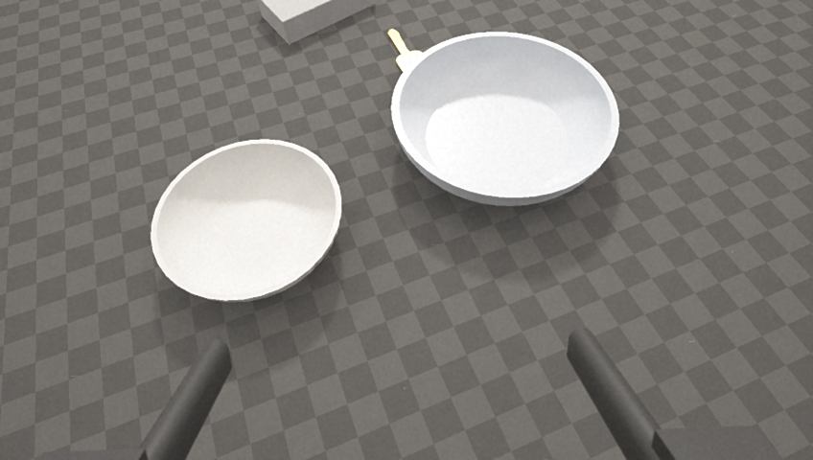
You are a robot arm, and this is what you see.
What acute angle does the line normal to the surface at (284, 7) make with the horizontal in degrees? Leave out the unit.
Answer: 90
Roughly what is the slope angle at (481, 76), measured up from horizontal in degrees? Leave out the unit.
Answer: 45
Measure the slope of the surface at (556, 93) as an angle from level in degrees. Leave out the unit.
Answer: 47
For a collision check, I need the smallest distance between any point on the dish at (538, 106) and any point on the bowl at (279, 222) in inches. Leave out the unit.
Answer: 2
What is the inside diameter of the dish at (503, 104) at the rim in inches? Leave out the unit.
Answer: 5
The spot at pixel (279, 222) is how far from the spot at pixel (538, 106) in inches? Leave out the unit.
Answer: 8
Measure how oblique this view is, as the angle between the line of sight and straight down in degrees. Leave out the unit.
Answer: 30
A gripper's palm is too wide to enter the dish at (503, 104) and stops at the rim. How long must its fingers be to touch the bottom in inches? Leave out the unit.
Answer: 1
